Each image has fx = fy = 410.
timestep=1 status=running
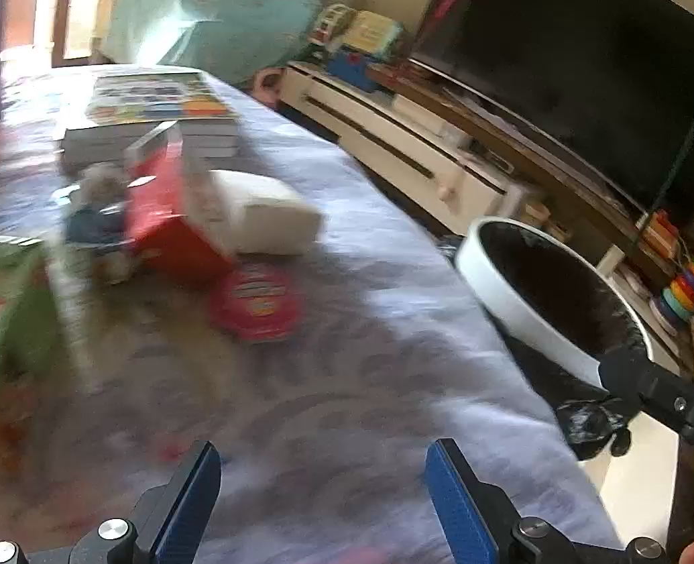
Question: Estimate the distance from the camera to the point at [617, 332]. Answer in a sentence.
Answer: The point at [617, 332] has a depth from the camera of 33.9 cm.

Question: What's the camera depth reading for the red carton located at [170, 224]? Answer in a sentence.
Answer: The red carton located at [170, 224] appears at a camera distance of 17.8 cm.

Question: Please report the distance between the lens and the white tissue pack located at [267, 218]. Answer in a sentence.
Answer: The white tissue pack located at [267, 218] sits 21.7 cm from the camera.

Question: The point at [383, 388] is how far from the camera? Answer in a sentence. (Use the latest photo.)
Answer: The camera depth at the point at [383, 388] is 20.1 cm.

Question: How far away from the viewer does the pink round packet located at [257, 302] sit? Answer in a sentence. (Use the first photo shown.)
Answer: Seen from the camera, the pink round packet located at [257, 302] lies at a depth of 20.1 cm.

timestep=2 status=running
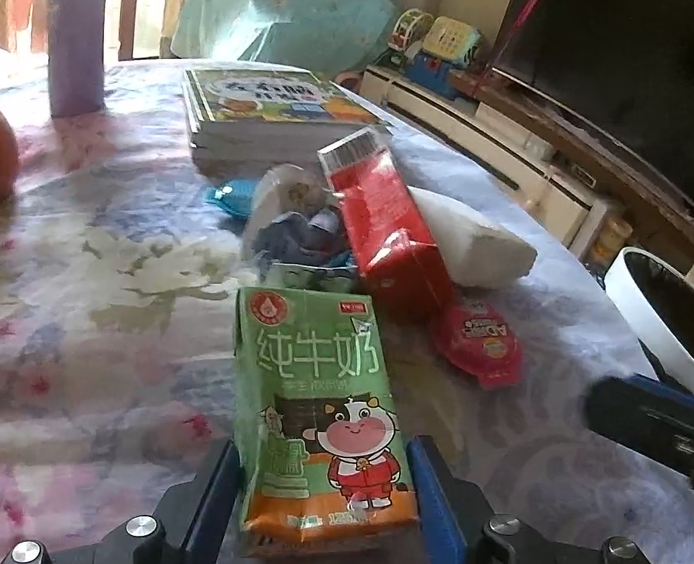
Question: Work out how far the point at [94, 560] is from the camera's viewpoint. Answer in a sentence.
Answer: The distance between the lens and the point at [94, 560] is 5.3 cm.

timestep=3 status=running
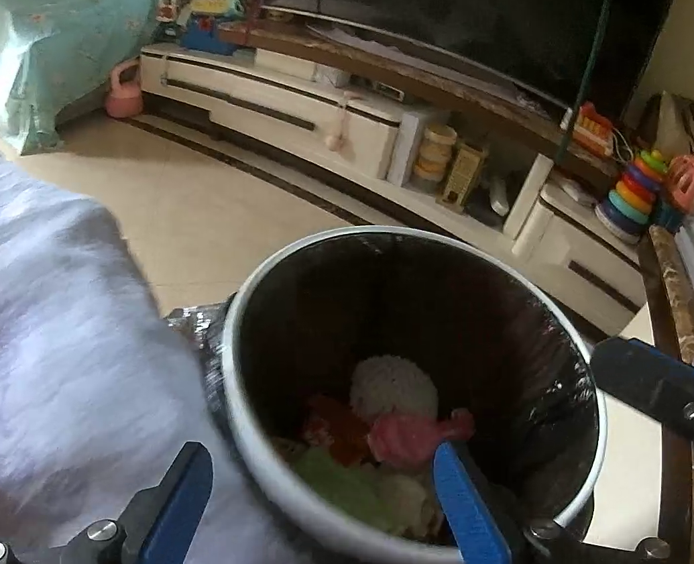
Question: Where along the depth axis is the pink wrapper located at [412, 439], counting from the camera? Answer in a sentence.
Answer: The z-distance from the camera to the pink wrapper located at [412, 439] is 24.6 cm.

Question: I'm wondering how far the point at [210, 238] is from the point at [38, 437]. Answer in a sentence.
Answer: Measured in 3D, the distance from the point at [38, 437] to the point at [210, 238] is 93.8 cm.

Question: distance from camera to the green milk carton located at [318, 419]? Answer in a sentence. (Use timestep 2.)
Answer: The green milk carton located at [318, 419] lies at roughly 11.0 cm from the camera.

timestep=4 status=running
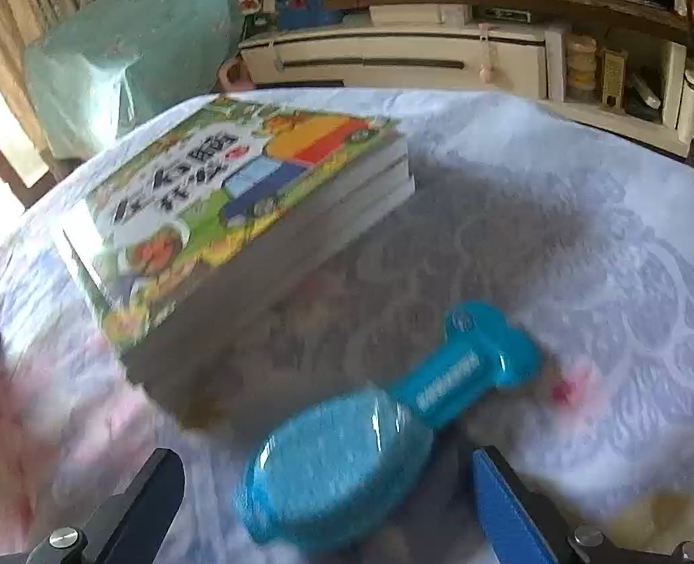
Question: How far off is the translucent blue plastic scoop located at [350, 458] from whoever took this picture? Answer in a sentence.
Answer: From the lens, the translucent blue plastic scoop located at [350, 458] is about 8.0 cm away.

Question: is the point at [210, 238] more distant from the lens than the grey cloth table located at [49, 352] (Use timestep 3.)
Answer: yes

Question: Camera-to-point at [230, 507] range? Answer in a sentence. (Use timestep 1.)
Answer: The camera sees the point at [230, 507] at a depth of 13.7 cm.

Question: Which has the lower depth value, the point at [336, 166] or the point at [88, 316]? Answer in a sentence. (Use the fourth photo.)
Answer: Checking the point at [336, 166] against the point at [88, 316], the one with less depth is the point at [336, 166].

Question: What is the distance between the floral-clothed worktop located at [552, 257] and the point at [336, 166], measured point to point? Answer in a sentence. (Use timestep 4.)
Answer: distance from the floral-clothed worktop located at [552, 257] to the point at [336, 166] is roughly 7.5 cm

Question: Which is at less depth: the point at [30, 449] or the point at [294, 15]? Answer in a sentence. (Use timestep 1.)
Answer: Comparing the point at [30, 449] and the point at [294, 15], the smaller distance from the camera belongs to the point at [30, 449].

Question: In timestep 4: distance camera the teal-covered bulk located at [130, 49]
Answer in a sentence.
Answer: The teal-covered bulk located at [130, 49] appears at a camera distance of 125.8 cm.

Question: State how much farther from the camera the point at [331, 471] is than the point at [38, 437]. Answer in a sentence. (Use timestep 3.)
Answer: From the viewpoint, the point at [331, 471] is farther than the point at [38, 437] by approximately 9.2 cm.

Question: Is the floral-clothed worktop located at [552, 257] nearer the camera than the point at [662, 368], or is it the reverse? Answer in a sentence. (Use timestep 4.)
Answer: When the floral-clothed worktop located at [552, 257] and the point at [662, 368] are compared by distance to the camera, the closer is the point at [662, 368].

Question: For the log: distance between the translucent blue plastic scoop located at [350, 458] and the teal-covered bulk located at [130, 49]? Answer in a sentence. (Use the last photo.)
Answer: The distance separating the translucent blue plastic scoop located at [350, 458] and the teal-covered bulk located at [130, 49] is roughly 171.8 cm.

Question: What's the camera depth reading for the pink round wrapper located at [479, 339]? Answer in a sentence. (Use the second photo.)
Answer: The pink round wrapper located at [479, 339] appears at a camera distance of 17.8 cm.

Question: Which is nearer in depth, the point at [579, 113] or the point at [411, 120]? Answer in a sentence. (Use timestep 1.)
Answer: From the camera's viewpoint, the closer of the point at [579, 113] and the point at [411, 120] is the point at [579, 113].

